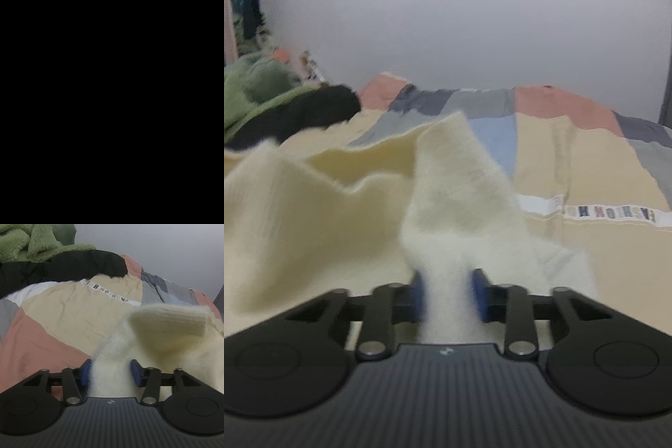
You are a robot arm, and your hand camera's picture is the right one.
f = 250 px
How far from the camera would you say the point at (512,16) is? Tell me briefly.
Depth: 102.3 cm.
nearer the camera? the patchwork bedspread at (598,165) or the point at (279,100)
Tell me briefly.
The patchwork bedspread at (598,165) is closer to the camera.
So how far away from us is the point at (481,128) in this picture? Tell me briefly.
Roughly 42.5 cm from the viewpoint.
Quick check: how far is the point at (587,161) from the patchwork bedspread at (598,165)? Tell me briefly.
~1.8 cm
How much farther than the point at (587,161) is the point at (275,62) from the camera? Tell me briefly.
18.9 cm.
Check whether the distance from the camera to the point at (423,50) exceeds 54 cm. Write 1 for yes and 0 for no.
1
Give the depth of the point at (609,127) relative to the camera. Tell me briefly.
It's 38.8 cm away.
